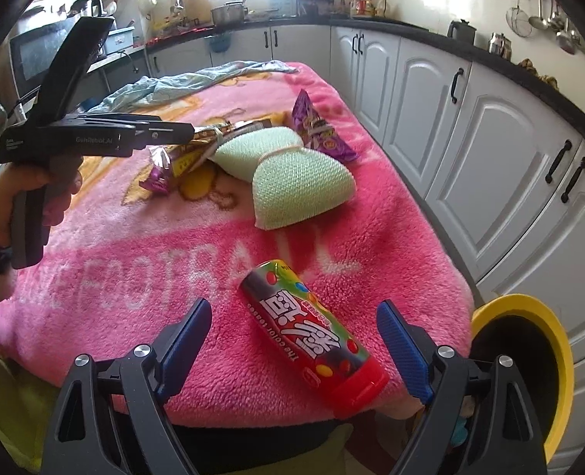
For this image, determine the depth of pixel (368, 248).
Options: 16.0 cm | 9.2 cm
16.0 cm
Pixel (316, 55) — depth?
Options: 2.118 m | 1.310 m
1.310 m
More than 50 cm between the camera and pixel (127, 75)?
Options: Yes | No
Yes
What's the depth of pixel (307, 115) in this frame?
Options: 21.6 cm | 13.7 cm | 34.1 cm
21.6 cm
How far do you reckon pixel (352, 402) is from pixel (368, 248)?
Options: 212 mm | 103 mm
103 mm
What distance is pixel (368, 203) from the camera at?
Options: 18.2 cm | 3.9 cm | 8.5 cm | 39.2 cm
18.2 cm
